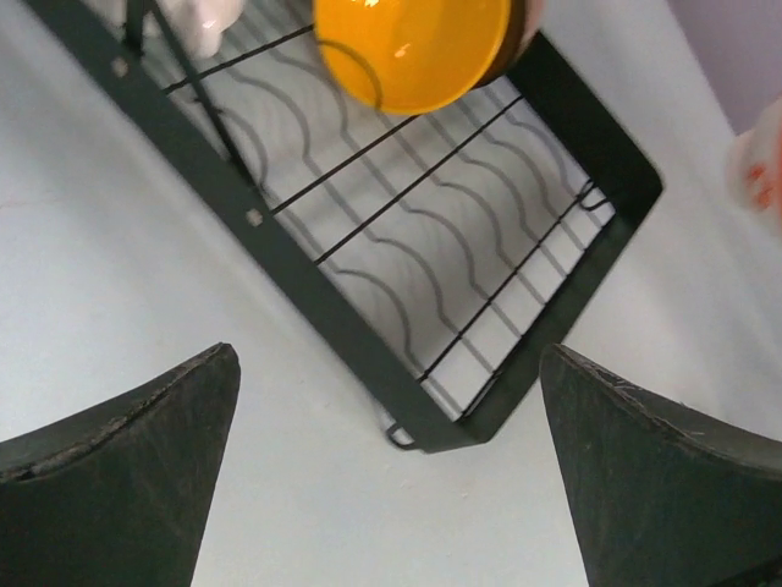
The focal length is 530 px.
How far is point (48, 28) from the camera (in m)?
0.27
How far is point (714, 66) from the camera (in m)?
0.71
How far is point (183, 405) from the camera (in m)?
0.11
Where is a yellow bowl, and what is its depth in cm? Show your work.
Pixel: (409, 49)
Edge pixels: (323, 57), (494, 57)
Size in pixels = 494 - 323 = 171 px
Physical size ≈ 11.3 cm
Depth = focal length × physical size / size in pixels = 530 × 11.3 / 171 = 35.0 cm
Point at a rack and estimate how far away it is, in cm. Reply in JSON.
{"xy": [434, 226], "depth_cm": 34.4}
